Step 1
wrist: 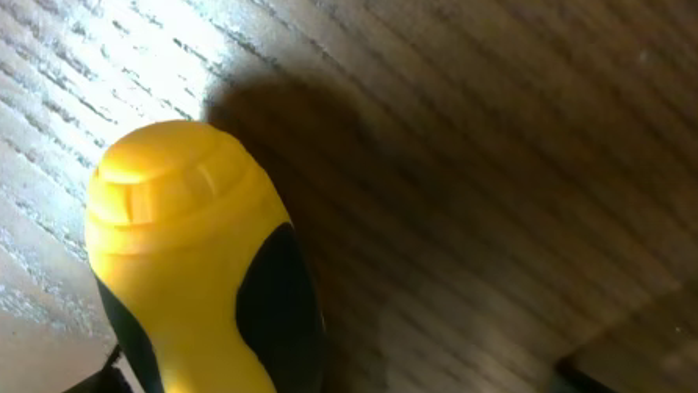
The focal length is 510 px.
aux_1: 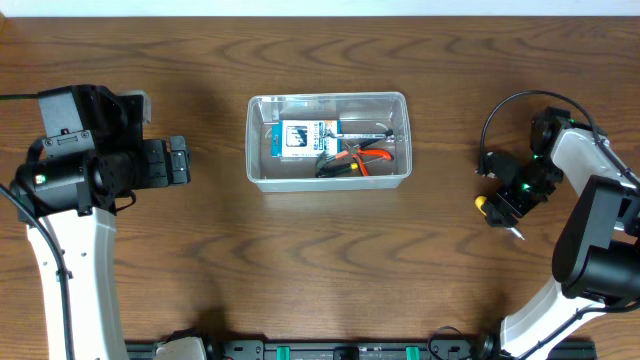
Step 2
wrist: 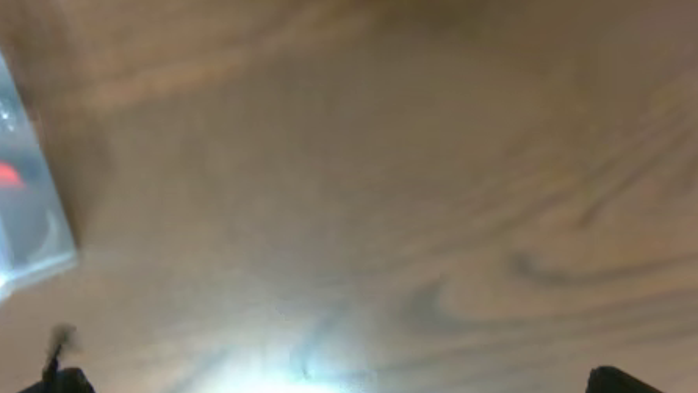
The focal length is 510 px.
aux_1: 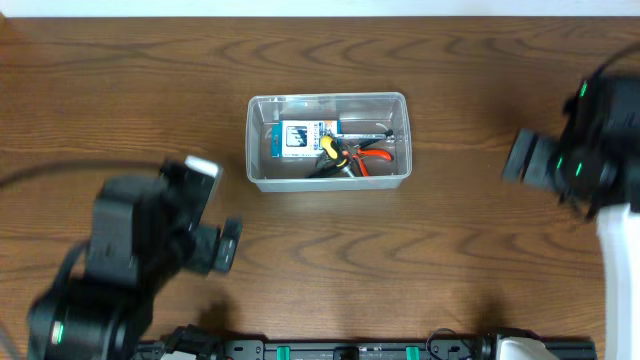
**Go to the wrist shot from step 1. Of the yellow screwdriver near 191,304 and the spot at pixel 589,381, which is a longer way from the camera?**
The spot at pixel 589,381 is further away.

